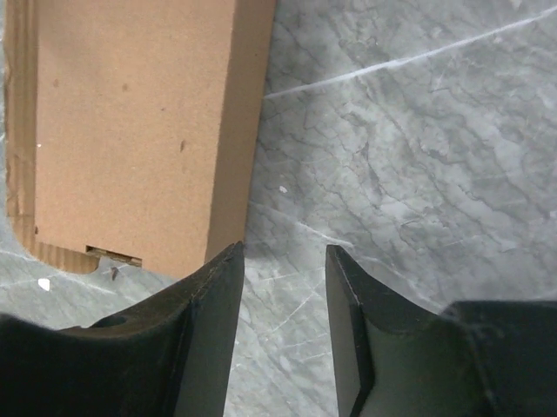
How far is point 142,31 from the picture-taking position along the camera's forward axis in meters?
0.15

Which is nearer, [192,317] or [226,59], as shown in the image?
[192,317]

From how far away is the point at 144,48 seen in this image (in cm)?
15.4

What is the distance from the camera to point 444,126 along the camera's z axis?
0.566 ft

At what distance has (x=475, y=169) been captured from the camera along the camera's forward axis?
0.17 meters

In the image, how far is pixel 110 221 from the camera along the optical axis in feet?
0.57

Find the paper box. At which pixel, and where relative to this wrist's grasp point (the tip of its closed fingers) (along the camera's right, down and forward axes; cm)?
[132, 130], offset (-6.4, -5.1, 1.3)

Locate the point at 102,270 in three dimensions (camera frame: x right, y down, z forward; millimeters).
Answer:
(-112, 40, 245)

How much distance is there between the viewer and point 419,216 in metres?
0.18

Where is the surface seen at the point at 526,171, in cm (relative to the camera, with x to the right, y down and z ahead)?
(11.4, -1.7, 16.5)

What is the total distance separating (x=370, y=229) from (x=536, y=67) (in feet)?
0.34

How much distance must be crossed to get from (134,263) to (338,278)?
4.20 inches

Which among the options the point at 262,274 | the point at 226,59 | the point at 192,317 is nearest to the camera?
the point at 192,317

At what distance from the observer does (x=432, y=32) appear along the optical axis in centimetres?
16.7

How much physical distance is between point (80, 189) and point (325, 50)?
0.13 metres

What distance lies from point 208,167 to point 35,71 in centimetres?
9.5

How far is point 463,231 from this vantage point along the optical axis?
178 millimetres

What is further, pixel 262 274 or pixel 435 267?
pixel 262 274
